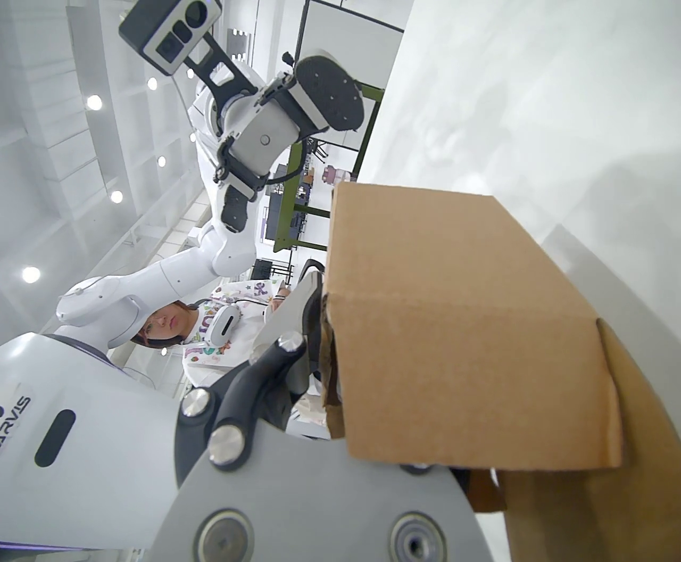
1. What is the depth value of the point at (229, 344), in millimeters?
874 millimetres
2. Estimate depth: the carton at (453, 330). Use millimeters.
65 millimetres
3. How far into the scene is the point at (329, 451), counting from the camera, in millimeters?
58 millimetres
